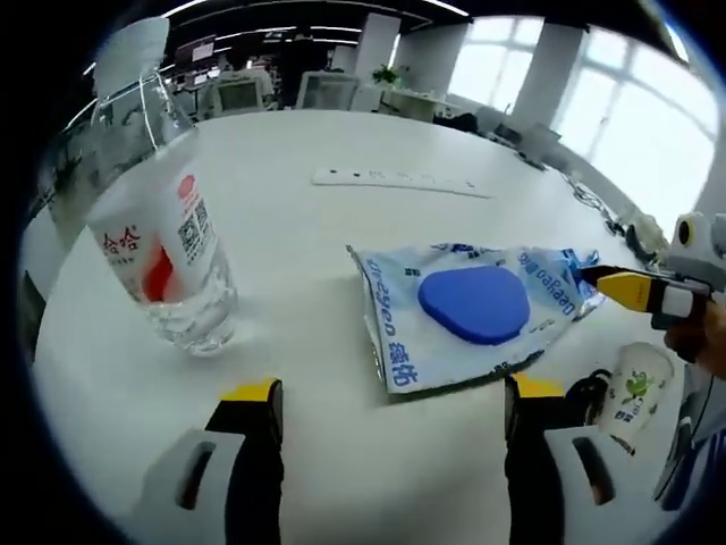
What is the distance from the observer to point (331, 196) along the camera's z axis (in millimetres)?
260

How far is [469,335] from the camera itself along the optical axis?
6.26 inches

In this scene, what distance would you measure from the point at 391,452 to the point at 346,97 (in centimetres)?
190.1

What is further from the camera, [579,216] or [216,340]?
[579,216]

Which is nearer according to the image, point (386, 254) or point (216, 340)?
point (216, 340)

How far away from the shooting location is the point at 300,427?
0.353 feet

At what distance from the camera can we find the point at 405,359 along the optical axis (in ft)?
0.452

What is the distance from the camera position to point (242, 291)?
0.511 ft

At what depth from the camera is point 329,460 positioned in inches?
3.88

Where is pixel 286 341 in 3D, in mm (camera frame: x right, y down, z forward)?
(-64, 39, 141)

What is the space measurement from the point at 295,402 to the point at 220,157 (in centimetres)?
41.1

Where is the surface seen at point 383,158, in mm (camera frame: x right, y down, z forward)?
(-4, -208, 375)

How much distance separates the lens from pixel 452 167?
1.398 ft

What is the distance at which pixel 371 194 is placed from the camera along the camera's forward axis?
11.01 inches

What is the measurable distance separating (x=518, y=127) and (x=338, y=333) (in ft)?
10.365

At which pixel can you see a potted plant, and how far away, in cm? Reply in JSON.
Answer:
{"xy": [386, 75], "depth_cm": 241.2}

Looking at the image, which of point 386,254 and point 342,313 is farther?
point 386,254

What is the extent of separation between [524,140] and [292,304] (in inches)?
90.87
